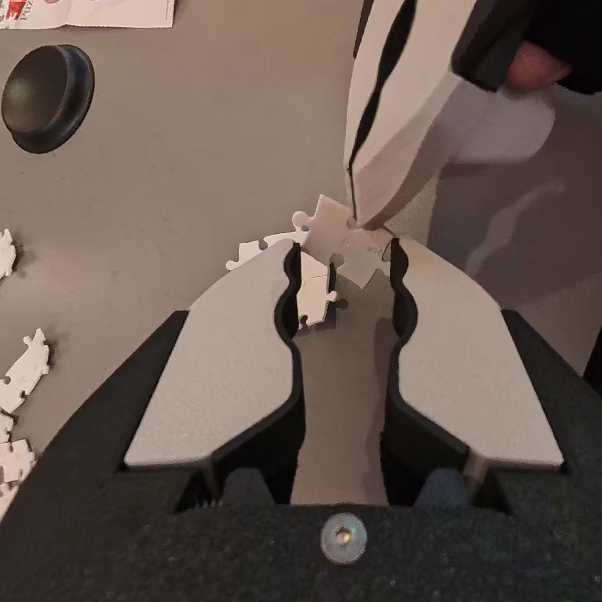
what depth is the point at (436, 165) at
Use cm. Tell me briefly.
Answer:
Around 10.3 centimetres.
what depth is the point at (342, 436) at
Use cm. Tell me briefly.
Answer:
Around 20.1 centimetres.
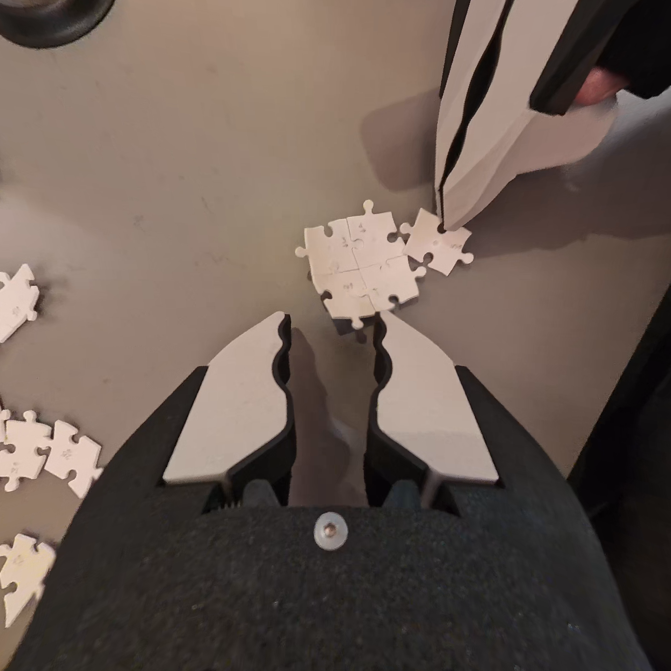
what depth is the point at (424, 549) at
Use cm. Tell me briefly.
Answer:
Around 4.7 centimetres.
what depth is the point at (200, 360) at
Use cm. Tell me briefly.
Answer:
Around 15.8 centimetres.
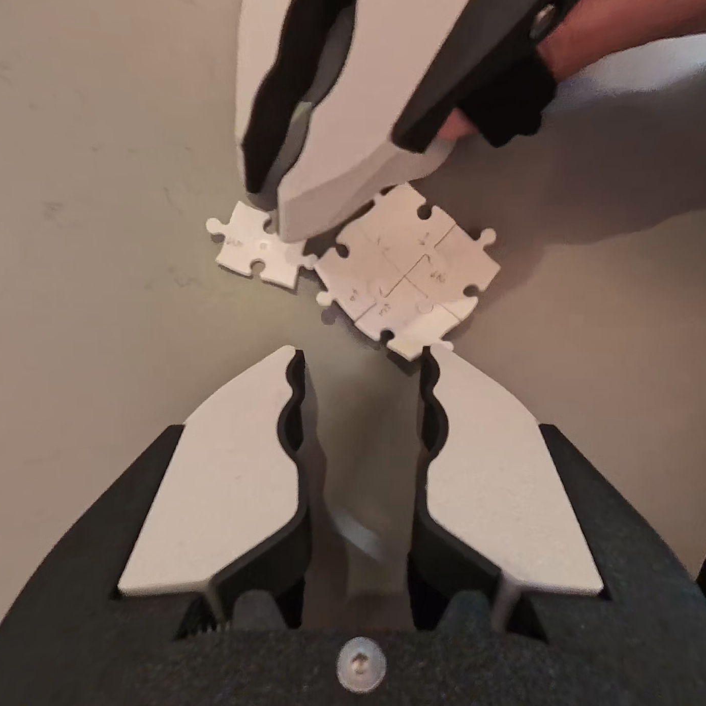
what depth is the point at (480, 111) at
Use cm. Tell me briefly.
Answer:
Around 11.8 centimetres.
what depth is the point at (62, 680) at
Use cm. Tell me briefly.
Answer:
Around 5.0 centimetres.
